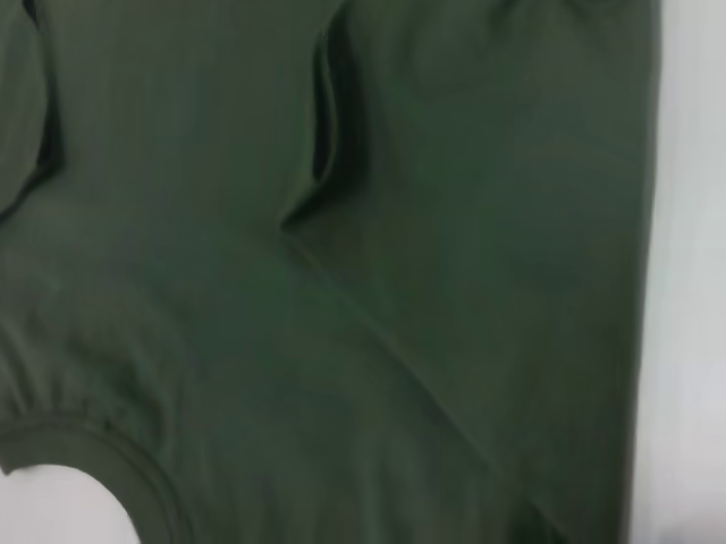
Looking at the ribbed collar at 125,465 and the surface at 26,450, the camera sits closer to the ribbed collar at 125,465.
Depth-wise, the surface at 270,164 exceeds the surface at 535,313 by 7.9 cm.
In camera coordinates, the surface at 420,337 has a depth of 23.7 cm.
A string stretched from the surface at 26,450 to the ribbed collar at 125,465 would measure 8.8 cm.
